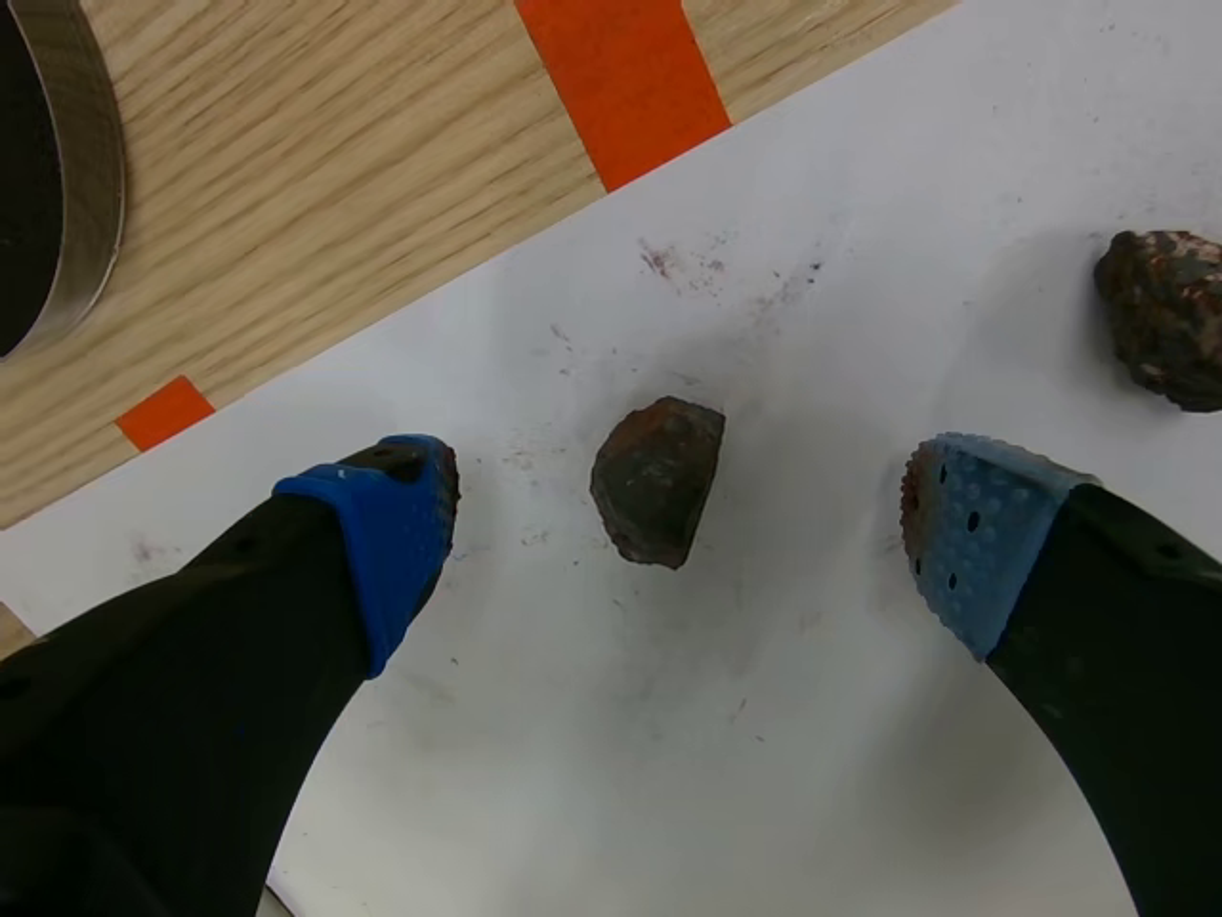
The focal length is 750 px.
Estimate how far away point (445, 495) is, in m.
0.114
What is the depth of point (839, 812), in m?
0.161
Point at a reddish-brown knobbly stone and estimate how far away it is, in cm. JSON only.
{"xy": [1165, 316], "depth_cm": 9.3}
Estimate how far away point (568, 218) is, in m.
0.113
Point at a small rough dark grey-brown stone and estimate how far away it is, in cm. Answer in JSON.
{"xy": [657, 482], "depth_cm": 11.3}
